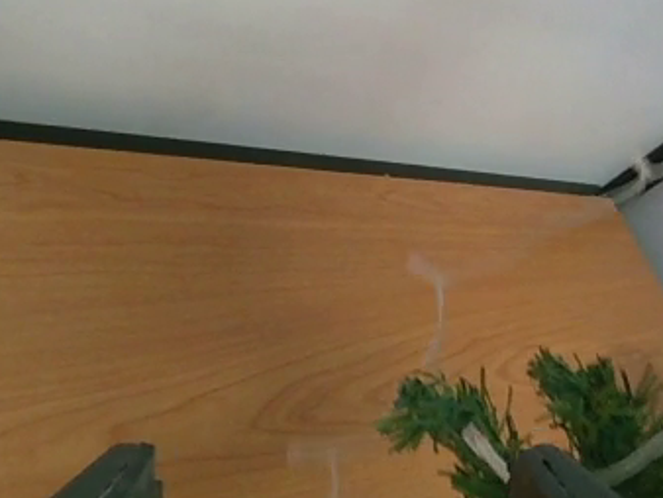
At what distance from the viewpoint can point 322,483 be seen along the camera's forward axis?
0.470 m

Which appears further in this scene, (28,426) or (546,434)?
(546,434)

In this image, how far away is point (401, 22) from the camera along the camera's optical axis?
1.781 feet

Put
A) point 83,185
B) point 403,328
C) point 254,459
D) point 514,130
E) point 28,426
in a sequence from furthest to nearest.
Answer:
point 514,130
point 403,328
point 83,185
point 254,459
point 28,426

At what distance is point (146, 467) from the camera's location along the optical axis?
0.305 feet

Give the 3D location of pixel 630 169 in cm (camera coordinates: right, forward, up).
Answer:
(37.5, 96.1, 10.0)

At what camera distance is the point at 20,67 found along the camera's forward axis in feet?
1.496

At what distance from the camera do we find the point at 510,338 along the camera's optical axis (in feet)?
2.166

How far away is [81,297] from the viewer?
1.445 feet

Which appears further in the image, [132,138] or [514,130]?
[514,130]

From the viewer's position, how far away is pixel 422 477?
519 mm

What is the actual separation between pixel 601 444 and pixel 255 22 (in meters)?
0.343

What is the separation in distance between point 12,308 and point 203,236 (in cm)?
14.2

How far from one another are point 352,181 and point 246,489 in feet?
0.958

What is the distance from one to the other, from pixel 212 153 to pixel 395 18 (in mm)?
172

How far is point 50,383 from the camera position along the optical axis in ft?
1.321

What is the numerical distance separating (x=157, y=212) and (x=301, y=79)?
14.8 cm

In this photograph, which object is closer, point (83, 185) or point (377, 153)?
point (83, 185)

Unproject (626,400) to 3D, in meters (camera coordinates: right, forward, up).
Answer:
(0.103, 0.269, -0.053)

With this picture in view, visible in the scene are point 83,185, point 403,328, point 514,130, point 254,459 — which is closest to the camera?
point 254,459

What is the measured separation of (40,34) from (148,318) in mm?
178

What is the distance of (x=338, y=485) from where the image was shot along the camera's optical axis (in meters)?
0.476

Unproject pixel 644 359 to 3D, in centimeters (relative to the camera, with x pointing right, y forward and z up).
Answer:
(31.3, 77.4, -11.1)
